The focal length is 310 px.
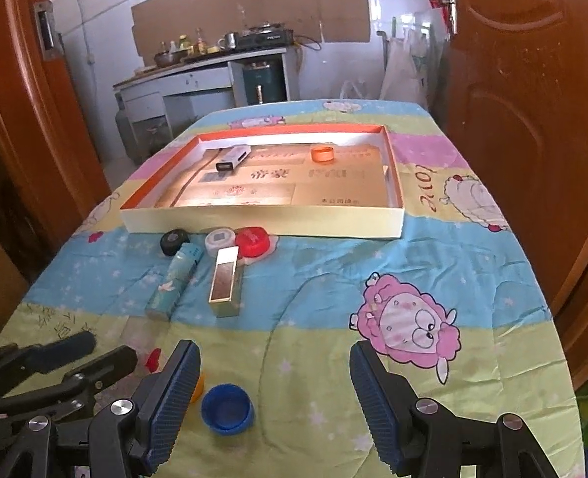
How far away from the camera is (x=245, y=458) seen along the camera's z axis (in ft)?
0.445

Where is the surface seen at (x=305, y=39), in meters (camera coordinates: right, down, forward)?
(0.097, -1.384, 1.798)

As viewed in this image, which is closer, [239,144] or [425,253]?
[425,253]

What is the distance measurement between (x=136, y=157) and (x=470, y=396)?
2616mm

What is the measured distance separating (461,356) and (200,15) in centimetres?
251.1

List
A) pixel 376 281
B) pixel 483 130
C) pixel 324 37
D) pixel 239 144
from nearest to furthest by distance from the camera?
pixel 376 281 → pixel 239 144 → pixel 483 130 → pixel 324 37

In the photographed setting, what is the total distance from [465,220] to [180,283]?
284 mm

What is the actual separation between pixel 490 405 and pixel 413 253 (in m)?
0.144

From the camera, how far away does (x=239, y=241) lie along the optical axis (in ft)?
0.894

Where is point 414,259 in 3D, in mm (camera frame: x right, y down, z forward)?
(103, 16, 246)

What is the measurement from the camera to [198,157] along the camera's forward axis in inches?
18.48

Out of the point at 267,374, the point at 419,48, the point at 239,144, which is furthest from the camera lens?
the point at 419,48

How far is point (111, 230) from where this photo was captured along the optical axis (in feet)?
1.099

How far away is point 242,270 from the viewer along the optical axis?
256mm

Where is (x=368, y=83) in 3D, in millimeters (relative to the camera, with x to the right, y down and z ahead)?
(526, -1093, 1907)

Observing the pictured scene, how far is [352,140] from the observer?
1.429 ft

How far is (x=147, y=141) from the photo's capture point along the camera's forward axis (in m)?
2.024

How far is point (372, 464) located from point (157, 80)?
212.2 cm

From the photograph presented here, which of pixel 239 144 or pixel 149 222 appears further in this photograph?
pixel 239 144

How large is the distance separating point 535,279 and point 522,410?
131 mm

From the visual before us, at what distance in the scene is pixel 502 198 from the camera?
0.677m

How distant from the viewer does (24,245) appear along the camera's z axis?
10.90 inches

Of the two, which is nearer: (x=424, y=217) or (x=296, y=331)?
(x=296, y=331)
